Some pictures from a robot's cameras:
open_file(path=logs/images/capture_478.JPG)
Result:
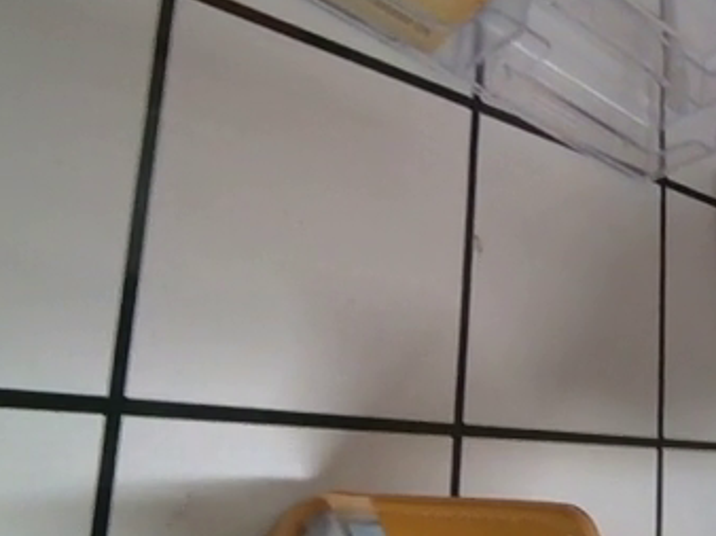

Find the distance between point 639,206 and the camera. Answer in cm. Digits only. 30.3
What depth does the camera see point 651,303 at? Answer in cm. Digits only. 30.2
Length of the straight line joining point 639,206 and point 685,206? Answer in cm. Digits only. 3.2
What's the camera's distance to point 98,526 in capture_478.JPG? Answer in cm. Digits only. 18.2
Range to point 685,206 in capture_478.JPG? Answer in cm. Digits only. 32.3
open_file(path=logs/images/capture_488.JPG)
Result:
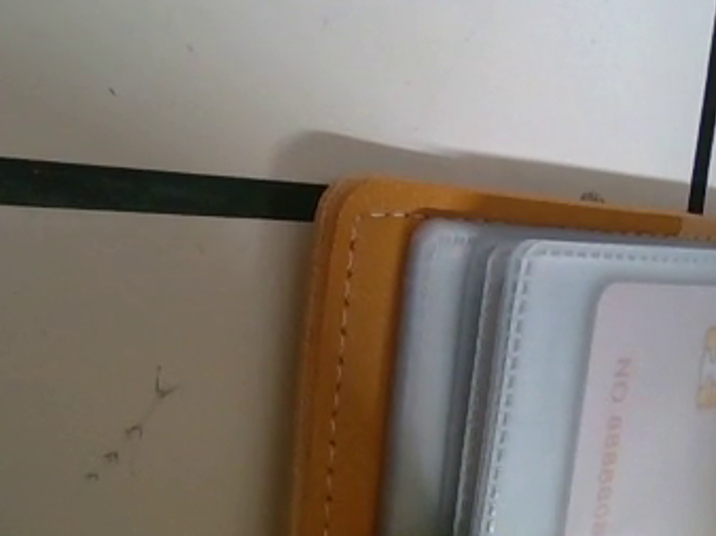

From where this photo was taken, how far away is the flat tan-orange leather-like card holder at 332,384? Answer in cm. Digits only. 8.8
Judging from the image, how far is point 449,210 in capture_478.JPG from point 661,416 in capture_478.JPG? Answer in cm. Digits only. 12.1
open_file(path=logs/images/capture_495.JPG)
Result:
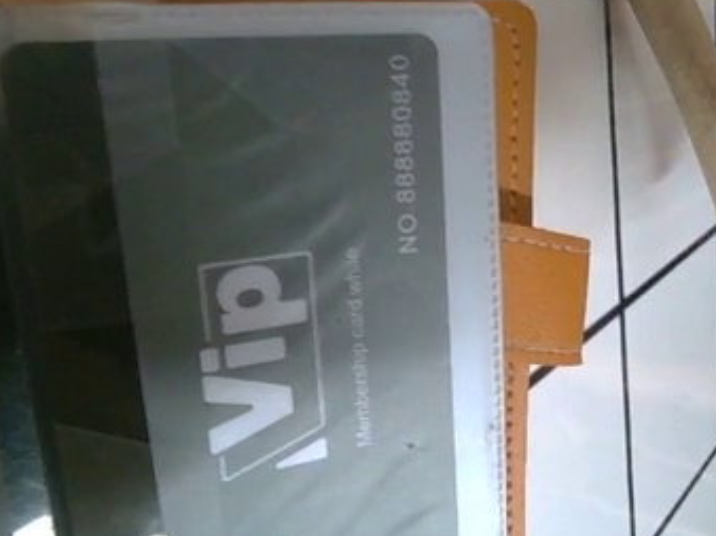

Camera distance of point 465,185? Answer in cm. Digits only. 12.0
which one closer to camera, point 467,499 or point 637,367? point 467,499
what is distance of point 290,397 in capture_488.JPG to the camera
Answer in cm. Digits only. 9.1
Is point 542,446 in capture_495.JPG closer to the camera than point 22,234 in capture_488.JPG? No
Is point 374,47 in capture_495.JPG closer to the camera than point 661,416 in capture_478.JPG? Yes
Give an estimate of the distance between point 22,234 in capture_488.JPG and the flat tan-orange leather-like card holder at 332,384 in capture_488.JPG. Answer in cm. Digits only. 3.2
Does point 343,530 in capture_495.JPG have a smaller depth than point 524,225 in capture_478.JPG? Yes
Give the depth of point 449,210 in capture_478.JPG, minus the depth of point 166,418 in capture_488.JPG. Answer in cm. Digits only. 16.5
